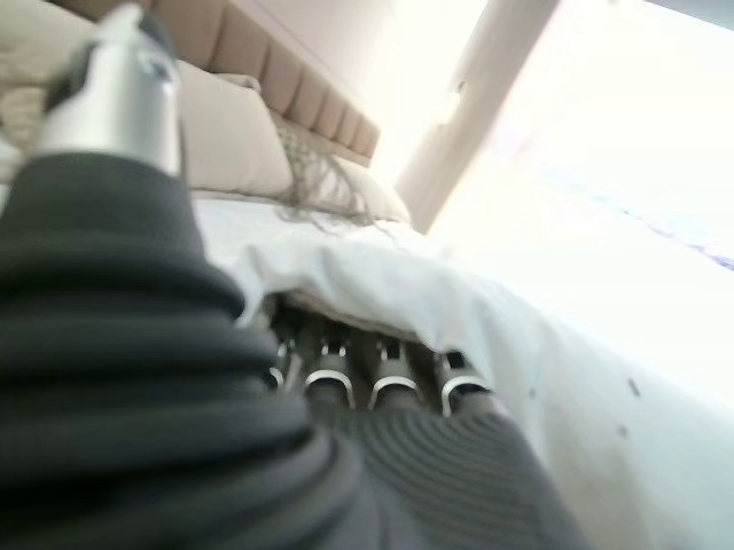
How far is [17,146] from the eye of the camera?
475 millimetres
